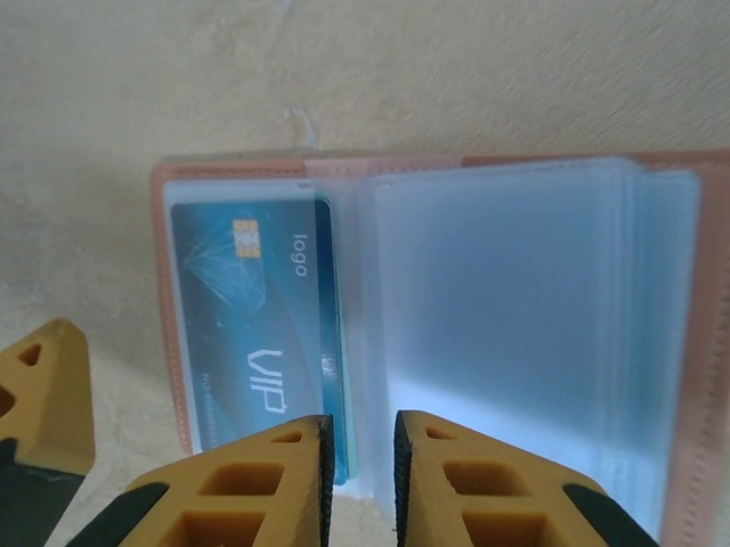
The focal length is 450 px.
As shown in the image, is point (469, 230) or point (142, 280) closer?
point (469, 230)

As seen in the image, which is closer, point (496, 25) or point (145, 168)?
point (496, 25)

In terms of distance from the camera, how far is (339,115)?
12.2 cm

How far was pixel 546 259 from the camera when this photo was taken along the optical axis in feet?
0.33

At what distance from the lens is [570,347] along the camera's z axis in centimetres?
10.3

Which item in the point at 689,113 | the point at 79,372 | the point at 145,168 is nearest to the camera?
the point at 689,113

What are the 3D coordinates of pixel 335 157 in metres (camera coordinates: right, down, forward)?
(-0.007, -0.031, 0.125)

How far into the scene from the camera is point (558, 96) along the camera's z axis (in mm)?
101

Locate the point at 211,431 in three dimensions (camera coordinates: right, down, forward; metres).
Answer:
(-0.052, 0.055, 0.153)

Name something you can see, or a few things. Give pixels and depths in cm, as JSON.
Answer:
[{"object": "blue credit card", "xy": [257, 309], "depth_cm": 13.4}]

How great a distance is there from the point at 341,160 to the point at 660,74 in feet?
0.25

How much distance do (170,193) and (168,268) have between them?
28mm

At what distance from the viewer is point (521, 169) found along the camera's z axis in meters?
0.10

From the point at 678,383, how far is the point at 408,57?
10.1cm

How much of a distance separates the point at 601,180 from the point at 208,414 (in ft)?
0.45

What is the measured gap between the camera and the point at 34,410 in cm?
10.3

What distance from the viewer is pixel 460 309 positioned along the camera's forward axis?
4.35 inches

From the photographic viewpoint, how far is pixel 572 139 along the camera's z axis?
102mm
